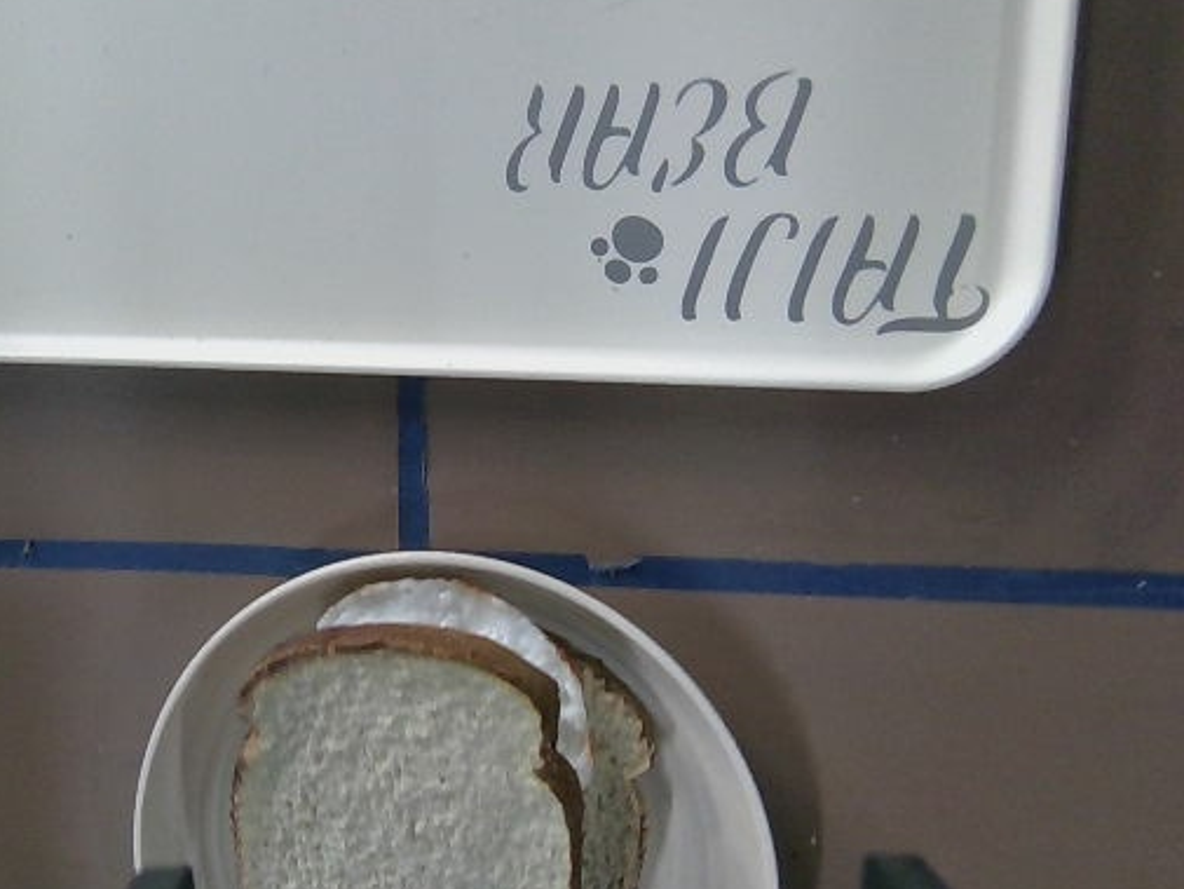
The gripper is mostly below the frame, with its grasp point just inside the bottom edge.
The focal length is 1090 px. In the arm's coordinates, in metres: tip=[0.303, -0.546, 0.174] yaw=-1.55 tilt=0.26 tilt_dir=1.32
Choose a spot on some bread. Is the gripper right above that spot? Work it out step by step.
Bread: pixel (406, 801)
Going straight down, the gripper lands at: (620, 664)
Error right in the image ≈ -0.057 m
Error up in the image ≈ -0.034 m
Image right, in the arm's axes = (cos(yaw), sin(yaw)) = (cos(-1.55), sin(-1.55)) = (0.021, -1.000)
Image up, in the arm's axes = (-sin(yaw), cos(yaw)) = (1.000, 0.021)
Move = error right × image right + error up × image up = -0.057 × (0.021, -1.000) + (-0.034) × (1.000, 0.021) = (-0.035, 0.056) m
Goal = tip + move = (0.303, -0.546) + (-0.035, 0.056) = (0.268, -0.490) m
Distance to move = √((-0.035)² + 0.056²) = 0.066 m
Lined up (within 0.02 m)? 0.066 ≥ 0.02, so no
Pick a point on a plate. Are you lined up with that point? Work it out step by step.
Plate: pixel (704, 155)
Going straight down, the gripper lands at: (620, 664)
Error right in the image ≈ 0.024 m
Error up in the image ≈ 0.144 m
Image right, in the arm's axes = (cos(yaw), sin(yaw)) = (cos(-1.55), sin(-1.55)) = (0.021, -1.000)
Image up, in the arm's axes = (-sin(yaw), cos(yaw)) = (1.000, 0.021)
Move = error right × image right + error up × image up = 0.024 × (0.021, -1.000) + 0.144 × (1.000, 0.021) = (0.145, -0.021) m
Goal = tip + move = (0.303, -0.546) + (0.145, -0.021) = (0.448, -0.567) m
Distance to move = √(0.145² + (-0.021)²) = 0.147 m
Lined up (within 0.02 m)? 0.147 ≥ 0.02, so no
